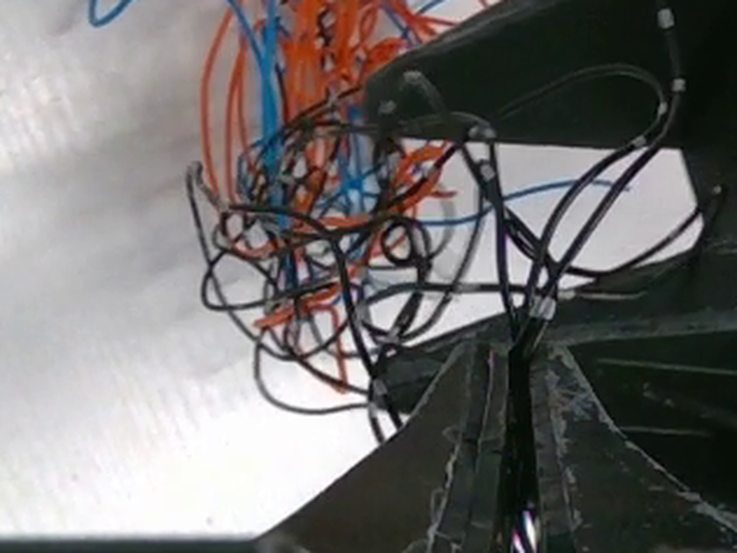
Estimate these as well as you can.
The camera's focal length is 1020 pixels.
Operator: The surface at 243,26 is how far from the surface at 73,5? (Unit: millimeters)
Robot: 48
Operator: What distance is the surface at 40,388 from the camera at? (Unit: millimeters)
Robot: 287
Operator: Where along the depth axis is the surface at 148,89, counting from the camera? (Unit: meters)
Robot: 0.294
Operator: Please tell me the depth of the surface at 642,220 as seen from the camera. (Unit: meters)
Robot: 0.392
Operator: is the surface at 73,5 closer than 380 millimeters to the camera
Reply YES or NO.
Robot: YES
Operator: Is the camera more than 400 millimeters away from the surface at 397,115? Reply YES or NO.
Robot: NO
